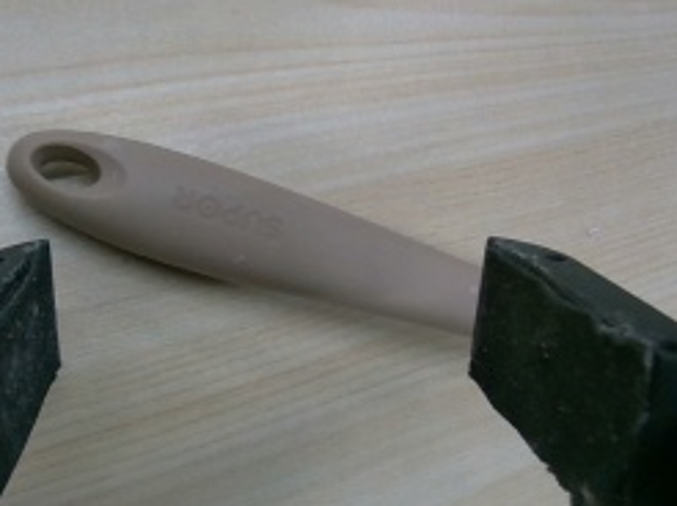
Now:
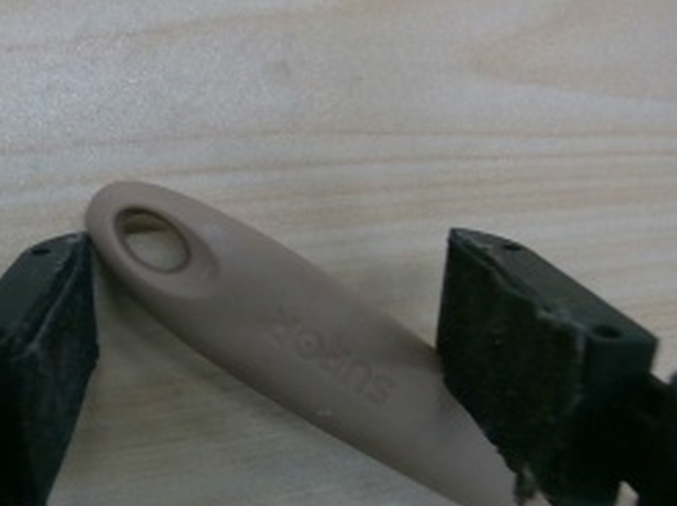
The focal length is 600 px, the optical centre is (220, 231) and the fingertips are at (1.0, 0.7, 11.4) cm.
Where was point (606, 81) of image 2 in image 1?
[422, 2]
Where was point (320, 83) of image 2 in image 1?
[207, 17]
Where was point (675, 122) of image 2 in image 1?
[479, 29]
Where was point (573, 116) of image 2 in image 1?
[403, 29]
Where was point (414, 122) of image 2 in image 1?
[282, 40]
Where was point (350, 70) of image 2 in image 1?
[228, 5]
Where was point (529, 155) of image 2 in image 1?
[375, 59]
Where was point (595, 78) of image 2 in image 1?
[414, 0]
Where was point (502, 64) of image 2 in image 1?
out of view
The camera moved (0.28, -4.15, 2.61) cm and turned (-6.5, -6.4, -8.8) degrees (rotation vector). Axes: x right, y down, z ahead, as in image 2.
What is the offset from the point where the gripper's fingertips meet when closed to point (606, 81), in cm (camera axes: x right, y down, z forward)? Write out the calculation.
Match in image 1: (422, 2)
Lens distortion: small
With the camera's turn undone = (422, 2) rotated by (6.5, 6.4, 8.8) degrees = (555, -50)
Shift in y = -50 - 81 = -131 px
Pixels from centre = -50 - 231 = -281 px
Depth = (focal length * move down - pixels from centre * move ahead) / shift = (600 * (-4.15) - (-281) * 2.61) / (-131) = (-2490 - (-733.41)) / (-131) = -1756.59 / (-131) = 13.4 cm
Right of the camera = (x - centre x) * depth / focal length = (606 - 220) * 13.4 / 600 = 8.6 cm
Down from the camera = (y - centre y) * depth / focal length = (81 - 231) * 13.4 / 600 = -3.4 cm
Offset = (right, down, depth) - fingertips = (8.6, -3.4, 13.4) - (1.0, 0.7, 11.4) = (7.6, -4.1, 2.0) cm
Between the fingers? no
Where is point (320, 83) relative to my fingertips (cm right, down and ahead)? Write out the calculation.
Match in image 1: (207, 17)
Lens distortion: small
With the camera's turn undone = (207, 17) rotated by (6.5, 6.4, 8.8) degrees = (315, -59)
Shift in y = -59 - 83 = -142 px
Pixels from centre = -59 - 231 = -290 px
Depth = (focal length * move down - pixels from centre * move ahead) / shift = (600 * (-4.15) - (-290) * 2.61) / (-142) = (-2490 - (-756.9)) / (-142) = -1733.1 / (-142) = 12.2 cm
Right of the camera = (x - centre x) * depth / focal length = (320 - 220) * 12.2 / 600 = 2.0 cm
Down from the camera = (y - centre y) * depth / focal length = (83 - 231) * 12.2 / 600 = -3.0 cm
Offset = (right, down, depth) - fingertips = (2.0, -3.0, 12.2) - (1.0, 0.7, 11.4) = (1.0, -3.7, 0.8) cm
Between the fingers? no
